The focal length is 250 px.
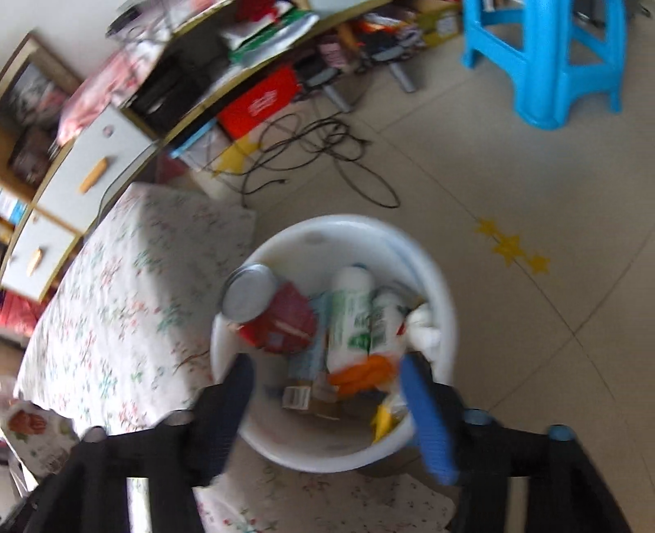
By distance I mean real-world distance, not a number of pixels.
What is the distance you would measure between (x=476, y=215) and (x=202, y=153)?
697 millimetres

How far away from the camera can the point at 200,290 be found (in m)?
0.27

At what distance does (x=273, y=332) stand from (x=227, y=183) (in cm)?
56.7

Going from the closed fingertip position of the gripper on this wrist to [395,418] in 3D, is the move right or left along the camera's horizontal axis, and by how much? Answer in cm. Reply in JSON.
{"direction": "right", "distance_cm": 4.4}

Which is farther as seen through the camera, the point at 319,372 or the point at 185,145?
the point at 185,145

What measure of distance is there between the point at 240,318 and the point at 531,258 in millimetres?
407

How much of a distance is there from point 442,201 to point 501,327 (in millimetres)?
225

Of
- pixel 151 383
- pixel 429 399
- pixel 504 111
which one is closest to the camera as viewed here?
pixel 429 399

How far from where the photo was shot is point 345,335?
22.6 cm

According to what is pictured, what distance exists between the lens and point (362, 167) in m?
0.51

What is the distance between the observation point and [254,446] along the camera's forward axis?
0.529 feet

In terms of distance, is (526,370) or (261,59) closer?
(526,370)

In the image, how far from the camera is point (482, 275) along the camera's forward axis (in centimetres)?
36.0

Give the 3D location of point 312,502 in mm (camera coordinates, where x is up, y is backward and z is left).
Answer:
(-190, -170, 10)

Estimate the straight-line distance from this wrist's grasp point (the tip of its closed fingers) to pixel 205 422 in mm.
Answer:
71

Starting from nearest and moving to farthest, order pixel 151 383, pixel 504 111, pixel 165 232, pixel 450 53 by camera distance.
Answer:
pixel 151 383
pixel 165 232
pixel 504 111
pixel 450 53

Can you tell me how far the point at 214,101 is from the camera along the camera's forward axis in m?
0.53

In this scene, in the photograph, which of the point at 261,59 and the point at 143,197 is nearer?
the point at 143,197

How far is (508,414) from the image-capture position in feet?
0.91

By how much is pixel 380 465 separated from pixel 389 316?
264 millimetres

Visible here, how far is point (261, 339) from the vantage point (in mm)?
193

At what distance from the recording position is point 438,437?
2.50 inches

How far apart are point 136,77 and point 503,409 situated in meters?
1.01

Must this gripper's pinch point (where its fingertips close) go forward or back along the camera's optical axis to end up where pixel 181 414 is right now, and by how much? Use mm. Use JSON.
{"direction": "back", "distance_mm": 59}

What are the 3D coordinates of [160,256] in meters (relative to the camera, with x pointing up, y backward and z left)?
(0.017, -0.254, 0.174)

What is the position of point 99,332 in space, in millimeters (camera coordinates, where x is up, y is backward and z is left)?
(-80, -267, 298)

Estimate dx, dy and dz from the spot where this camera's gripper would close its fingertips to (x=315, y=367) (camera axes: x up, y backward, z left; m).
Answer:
(-0.043, -0.090, 0.009)
